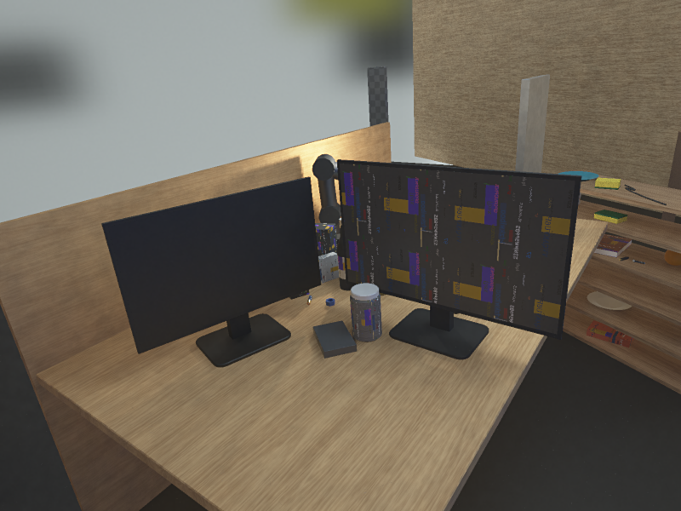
How far do you reckon the monitor at (x=216, y=268) is from the jar at (x=366, y=312)?
Options: 38.7 centimeters | 19.7 centimeters
Answer:
38.7 centimeters
How far do you reckon the spot at pixel (x=460, y=229) is from the box at (x=334, y=339)?
Options: 10.7 centimeters | 16.9 centimeters | 41.8 centimeters | 26.6 centimeters
Answer:
41.8 centimeters
How far do you reckon the spot at pixel (x=646, y=295) is from the spot at pixel (x=171, y=273)?
Options: 810.5 centimeters | 1677.3 centimeters | 391.6 centimeters | 189.2 centimeters
Answer:
189.2 centimeters
